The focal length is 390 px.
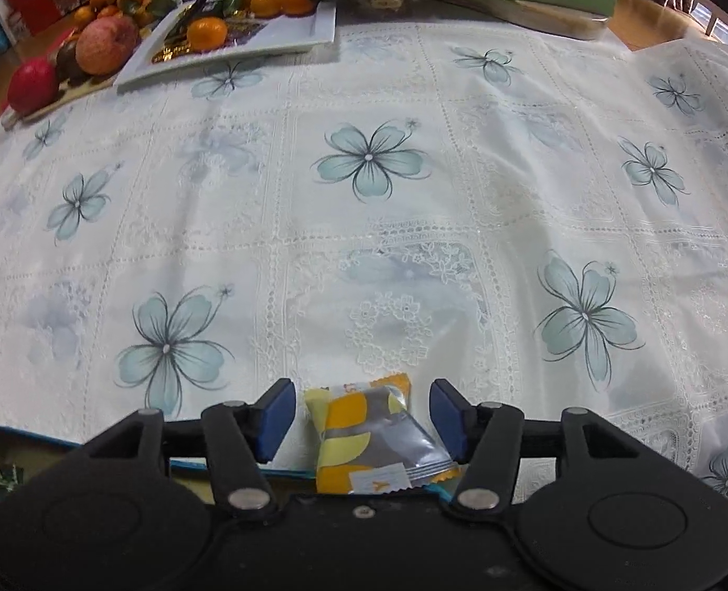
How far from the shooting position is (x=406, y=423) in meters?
0.13

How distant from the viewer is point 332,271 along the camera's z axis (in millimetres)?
223

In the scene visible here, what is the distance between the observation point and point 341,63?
0.32 m

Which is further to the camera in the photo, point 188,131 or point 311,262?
point 188,131

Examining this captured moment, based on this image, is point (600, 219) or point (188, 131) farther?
point (188, 131)

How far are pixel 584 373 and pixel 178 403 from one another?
22.0cm

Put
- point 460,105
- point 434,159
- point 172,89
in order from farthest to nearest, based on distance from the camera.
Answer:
1. point 172,89
2. point 460,105
3. point 434,159

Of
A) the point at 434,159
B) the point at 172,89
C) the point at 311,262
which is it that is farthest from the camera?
the point at 172,89

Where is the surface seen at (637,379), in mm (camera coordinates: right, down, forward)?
(157, 49, 182)

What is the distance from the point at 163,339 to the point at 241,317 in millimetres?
50

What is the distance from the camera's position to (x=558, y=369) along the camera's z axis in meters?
0.19

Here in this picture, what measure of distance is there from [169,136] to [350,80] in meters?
0.17

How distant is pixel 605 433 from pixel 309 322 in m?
0.16

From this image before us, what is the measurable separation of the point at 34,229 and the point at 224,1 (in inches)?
13.74

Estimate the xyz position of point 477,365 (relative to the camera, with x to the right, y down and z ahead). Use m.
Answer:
(0.058, 0.036, 0.194)

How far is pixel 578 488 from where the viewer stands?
0.177 feet

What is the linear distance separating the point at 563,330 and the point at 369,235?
126 mm

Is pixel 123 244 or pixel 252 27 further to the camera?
pixel 252 27

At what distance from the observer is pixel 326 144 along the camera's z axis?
271 mm

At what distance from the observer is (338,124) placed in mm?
280

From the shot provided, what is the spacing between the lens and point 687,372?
17.8 centimetres

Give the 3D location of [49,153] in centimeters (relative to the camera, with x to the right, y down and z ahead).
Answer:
(-34.3, -15.3, 30.1)

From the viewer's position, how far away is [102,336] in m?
0.21
